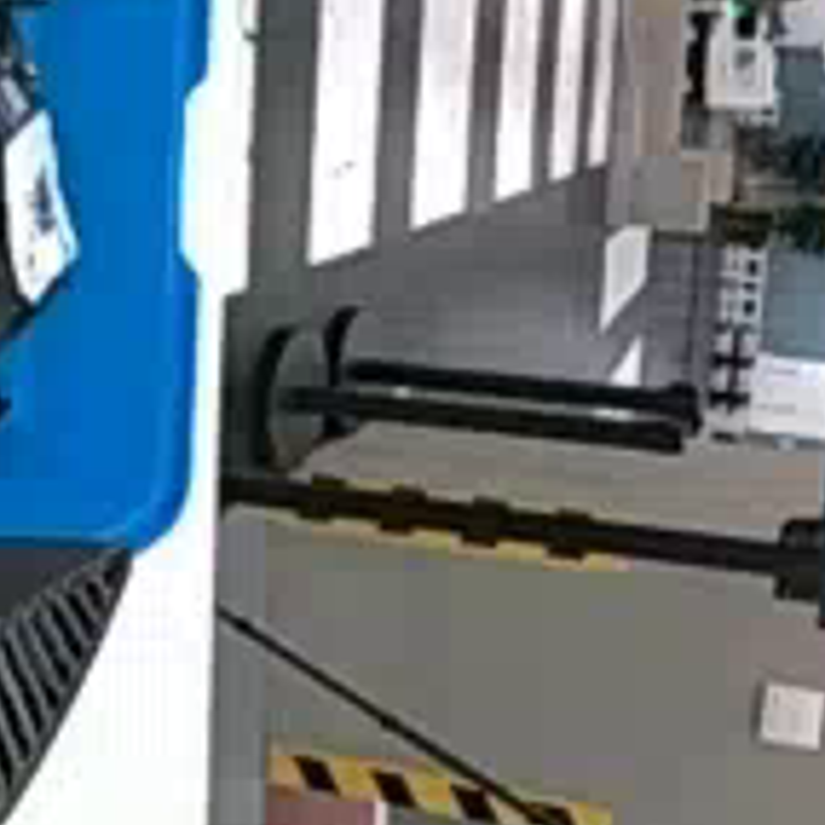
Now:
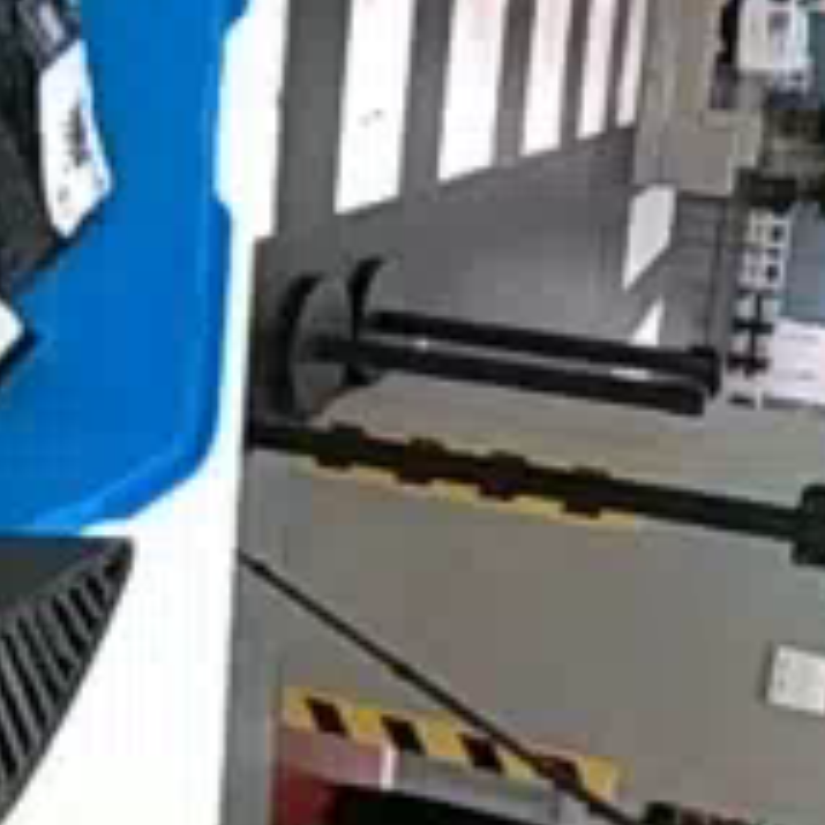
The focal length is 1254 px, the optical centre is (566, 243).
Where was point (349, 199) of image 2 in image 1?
[322, 249]
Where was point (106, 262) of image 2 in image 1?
[77, 319]
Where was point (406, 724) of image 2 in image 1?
[396, 777]
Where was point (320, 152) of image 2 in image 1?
[291, 204]
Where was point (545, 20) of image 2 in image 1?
[512, 65]
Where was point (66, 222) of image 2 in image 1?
[33, 288]
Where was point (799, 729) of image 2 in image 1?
[791, 765]
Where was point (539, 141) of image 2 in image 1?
[511, 185]
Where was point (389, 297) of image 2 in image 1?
[365, 346]
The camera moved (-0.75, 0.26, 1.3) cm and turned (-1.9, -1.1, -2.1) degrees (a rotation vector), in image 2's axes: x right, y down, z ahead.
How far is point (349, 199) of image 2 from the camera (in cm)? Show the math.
Same point in image 1: (322, 249)
Lens distortion: small
Without the rotation = (322, 249) rotated by (1.9, 1.1, 2.1) degrees = (347, 199)
Disparity in x = 347 - 349 = -2 px, too small to triangulate
Estimated depth ~ 293.4 cm
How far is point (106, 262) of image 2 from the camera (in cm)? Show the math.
Same point in image 1: (77, 319)
Lens distortion: small
Without the rotation = (77, 319) rotated by (1.9, 1.1, 2.1) degrees = (103, 260)
Disparity in x = 103 - 106 = -3 px, too small to triangulate
Estimated depth ~ 54.8 cm
